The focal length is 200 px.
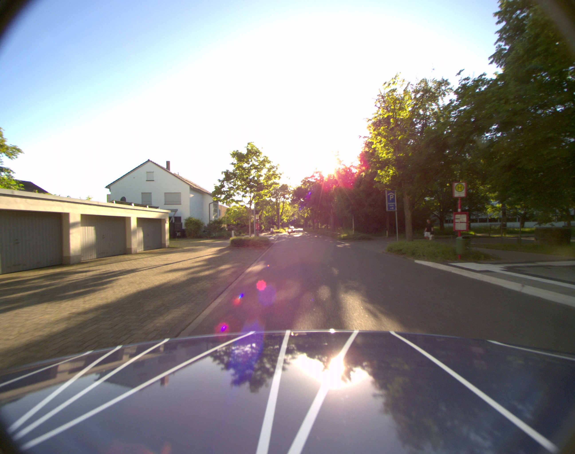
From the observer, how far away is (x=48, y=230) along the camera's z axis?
7.08m

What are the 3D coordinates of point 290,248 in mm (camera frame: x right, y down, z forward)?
(110, 1508, 15903)

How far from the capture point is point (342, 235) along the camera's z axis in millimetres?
23838

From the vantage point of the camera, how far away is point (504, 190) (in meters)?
10.0

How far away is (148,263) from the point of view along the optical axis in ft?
29.0

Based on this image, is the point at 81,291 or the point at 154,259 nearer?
the point at 81,291

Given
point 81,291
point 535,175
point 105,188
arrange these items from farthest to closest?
1. point 105,188
2. point 535,175
3. point 81,291

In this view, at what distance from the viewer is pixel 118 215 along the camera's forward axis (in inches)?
377

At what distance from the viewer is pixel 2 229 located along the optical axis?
5.92 meters

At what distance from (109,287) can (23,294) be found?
166 centimetres

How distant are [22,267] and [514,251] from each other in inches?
819

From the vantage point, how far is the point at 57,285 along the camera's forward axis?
561 cm

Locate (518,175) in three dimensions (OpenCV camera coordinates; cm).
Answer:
(1099, -258, 967)

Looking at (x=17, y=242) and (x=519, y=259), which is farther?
(x=519, y=259)

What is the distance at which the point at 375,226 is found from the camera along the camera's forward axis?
30.2 m

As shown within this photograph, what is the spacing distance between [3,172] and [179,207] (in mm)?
13226

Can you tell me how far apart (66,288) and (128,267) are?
272cm

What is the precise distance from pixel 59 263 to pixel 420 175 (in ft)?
53.3

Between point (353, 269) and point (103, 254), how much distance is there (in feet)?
35.9

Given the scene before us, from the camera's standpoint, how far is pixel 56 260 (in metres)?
7.28

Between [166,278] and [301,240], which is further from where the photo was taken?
[301,240]

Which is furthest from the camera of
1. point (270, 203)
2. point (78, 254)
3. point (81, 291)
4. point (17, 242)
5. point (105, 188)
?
point (270, 203)

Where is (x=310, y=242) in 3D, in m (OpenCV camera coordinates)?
(2.25, 1.40, 20.88)
